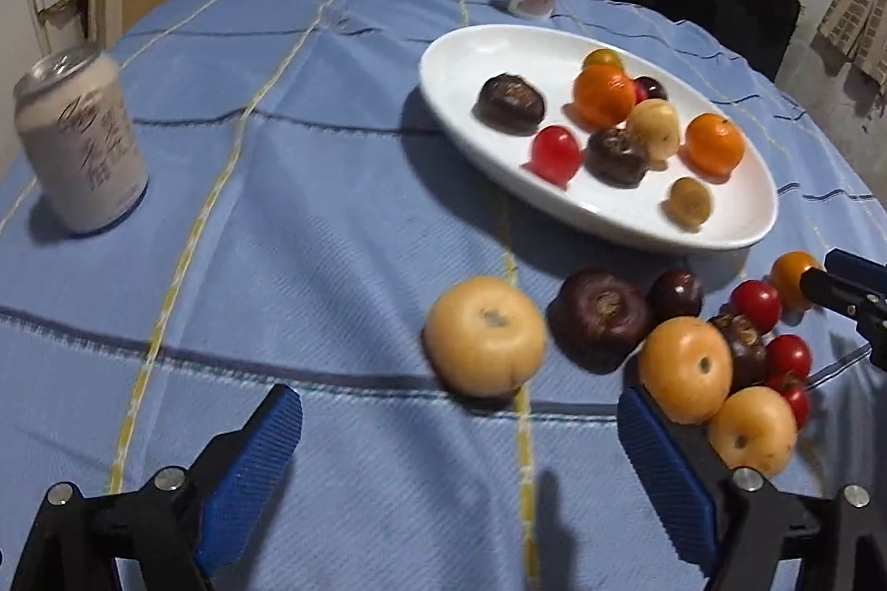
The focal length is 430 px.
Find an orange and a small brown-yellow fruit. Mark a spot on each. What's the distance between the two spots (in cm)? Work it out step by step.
Orange: pixel (603, 91), depth ≈ 25.8 cm
Small brown-yellow fruit: pixel (485, 333), depth ≈ 14.2 cm
Difference across the image ≈ 16.5 cm
Depth difference = 25.8 − 14.2 = 11.6 cm
Straight-line distance = √(difference across the image² + depth difference²) = √(16.5² + 11.6²) = 20.2 cm
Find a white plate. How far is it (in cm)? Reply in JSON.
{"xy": [462, 60], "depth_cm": 27.9}
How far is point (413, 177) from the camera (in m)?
0.230
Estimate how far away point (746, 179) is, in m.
0.261
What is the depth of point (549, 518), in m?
0.132
